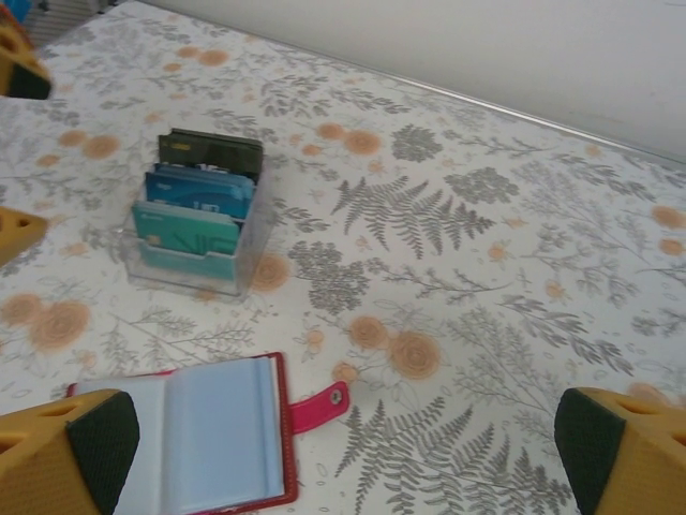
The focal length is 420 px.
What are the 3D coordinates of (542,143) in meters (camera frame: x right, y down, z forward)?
(0.226, -0.129, 0.477)

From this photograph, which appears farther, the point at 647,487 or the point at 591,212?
the point at 591,212

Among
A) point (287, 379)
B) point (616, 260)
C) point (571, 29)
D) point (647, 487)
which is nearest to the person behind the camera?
point (647, 487)

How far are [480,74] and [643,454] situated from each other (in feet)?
1.870

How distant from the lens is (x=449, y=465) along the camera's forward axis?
289 millimetres

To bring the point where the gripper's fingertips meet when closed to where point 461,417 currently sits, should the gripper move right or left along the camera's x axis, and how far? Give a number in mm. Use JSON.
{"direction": "right", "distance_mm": 85}

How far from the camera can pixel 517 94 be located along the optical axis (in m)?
0.548

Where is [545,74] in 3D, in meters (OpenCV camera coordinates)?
(0.246, -0.223, 0.513)

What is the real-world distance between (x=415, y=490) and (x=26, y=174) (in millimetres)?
487

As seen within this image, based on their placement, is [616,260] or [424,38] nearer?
[616,260]

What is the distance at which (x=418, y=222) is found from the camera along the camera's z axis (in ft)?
1.347

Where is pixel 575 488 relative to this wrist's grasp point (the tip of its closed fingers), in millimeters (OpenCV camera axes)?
(48, 15, -5)

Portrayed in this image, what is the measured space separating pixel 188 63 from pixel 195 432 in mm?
482

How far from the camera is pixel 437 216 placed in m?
0.415

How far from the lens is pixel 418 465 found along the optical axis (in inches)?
11.39

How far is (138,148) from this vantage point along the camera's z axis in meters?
0.470

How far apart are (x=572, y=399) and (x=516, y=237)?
13.25 inches

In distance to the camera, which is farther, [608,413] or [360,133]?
[360,133]

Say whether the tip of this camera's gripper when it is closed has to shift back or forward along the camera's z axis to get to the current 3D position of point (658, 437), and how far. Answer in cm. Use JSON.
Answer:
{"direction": "back", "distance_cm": 2.5}

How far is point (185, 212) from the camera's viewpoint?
1.131 feet

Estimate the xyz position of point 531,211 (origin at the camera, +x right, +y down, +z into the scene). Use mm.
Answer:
(186, -44, 419)

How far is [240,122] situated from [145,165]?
0.118 m

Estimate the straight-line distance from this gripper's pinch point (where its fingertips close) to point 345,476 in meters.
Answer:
0.223

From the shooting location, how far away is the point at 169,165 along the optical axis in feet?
1.192

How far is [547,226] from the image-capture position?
0.409 metres

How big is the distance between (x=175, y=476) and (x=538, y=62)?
1.849 ft

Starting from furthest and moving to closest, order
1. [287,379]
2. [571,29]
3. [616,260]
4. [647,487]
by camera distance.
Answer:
[571,29], [616,260], [287,379], [647,487]
